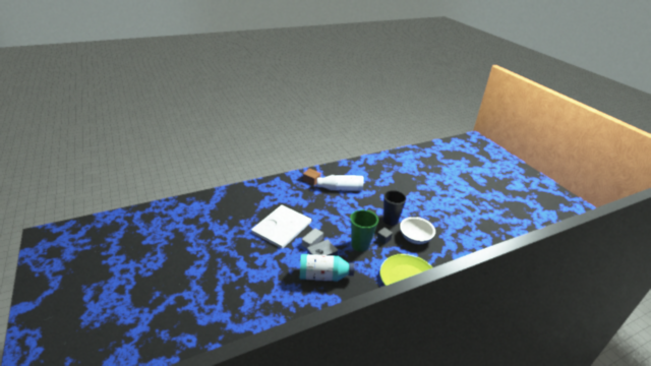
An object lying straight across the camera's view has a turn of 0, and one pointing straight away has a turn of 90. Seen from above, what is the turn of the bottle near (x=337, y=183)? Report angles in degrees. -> 2
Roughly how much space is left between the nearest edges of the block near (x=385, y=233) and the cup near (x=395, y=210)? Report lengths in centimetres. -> 4.4
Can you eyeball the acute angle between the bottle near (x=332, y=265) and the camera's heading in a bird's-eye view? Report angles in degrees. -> 89
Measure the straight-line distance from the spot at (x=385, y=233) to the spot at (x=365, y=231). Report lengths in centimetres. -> 10.0
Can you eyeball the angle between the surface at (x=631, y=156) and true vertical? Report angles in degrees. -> 0
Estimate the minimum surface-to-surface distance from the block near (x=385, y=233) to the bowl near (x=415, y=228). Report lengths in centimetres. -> 2.6
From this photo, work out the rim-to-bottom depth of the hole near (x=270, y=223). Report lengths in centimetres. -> 0.5
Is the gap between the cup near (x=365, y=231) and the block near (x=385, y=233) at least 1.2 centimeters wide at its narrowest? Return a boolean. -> true
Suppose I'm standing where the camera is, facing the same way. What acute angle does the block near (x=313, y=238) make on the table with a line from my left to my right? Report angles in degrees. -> 53
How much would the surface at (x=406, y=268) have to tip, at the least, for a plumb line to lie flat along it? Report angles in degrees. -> 88
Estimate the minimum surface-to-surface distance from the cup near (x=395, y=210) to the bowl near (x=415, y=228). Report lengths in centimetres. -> 1.8
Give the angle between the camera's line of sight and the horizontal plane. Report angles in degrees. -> 35
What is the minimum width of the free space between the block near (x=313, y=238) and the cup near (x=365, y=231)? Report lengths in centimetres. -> 7.5
